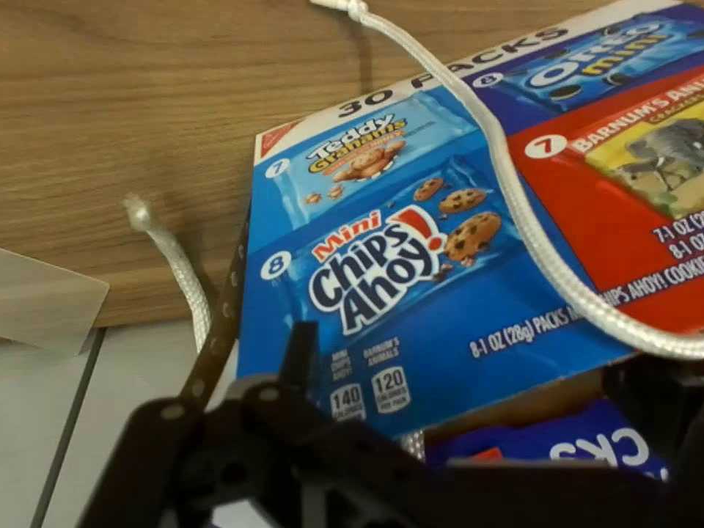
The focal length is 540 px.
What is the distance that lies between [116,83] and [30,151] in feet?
0.24

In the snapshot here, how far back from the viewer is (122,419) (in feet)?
1.30

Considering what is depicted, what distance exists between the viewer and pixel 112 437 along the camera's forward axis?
0.39 metres

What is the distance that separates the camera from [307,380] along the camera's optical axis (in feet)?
0.42

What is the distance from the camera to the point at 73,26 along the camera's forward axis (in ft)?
0.94

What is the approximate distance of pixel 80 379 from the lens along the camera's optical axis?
0.43 metres

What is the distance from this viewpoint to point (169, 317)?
1.420 ft

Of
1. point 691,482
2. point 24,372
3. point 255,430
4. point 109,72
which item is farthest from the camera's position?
point 24,372

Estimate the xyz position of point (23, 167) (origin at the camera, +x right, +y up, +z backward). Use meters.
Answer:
(-0.201, 0.059, -0.335)

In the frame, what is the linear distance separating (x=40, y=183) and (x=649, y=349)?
0.35 metres

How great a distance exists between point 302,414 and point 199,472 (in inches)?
0.95

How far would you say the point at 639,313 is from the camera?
13.5 cm

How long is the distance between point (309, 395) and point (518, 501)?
56 mm

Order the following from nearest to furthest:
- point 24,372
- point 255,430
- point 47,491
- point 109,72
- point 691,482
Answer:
point 691,482 < point 255,430 < point 109,72 < point 47,491 < point 24,372

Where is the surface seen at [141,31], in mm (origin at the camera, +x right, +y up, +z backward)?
(-112, 124, -290)

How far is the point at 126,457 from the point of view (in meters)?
0.10

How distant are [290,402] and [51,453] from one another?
1.147 ft

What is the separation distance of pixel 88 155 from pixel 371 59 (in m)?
0.18

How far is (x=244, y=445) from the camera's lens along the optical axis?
112 mm

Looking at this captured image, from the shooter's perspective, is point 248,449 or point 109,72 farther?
point 109,72

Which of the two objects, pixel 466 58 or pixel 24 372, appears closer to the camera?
pixel 466 58

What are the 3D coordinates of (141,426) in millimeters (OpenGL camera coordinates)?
(-40, -31, -104)

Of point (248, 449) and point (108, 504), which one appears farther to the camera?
point (248, 449)
